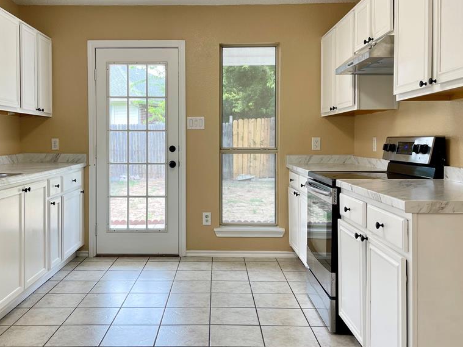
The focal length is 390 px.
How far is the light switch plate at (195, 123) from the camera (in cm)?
382.8
